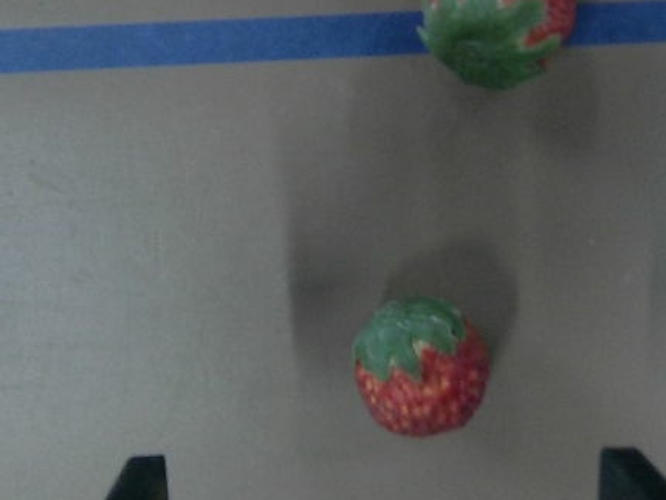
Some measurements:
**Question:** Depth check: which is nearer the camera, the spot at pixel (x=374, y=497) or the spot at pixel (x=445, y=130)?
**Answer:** the spot at pixel (x=445, y=130)

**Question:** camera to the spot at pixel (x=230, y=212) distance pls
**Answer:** approximately 0.179 metres

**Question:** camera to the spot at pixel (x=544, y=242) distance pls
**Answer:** approximately 0.185 metres

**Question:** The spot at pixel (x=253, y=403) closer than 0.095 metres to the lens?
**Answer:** no

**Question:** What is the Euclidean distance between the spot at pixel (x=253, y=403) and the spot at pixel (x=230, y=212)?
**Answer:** approximately 0.052 metres

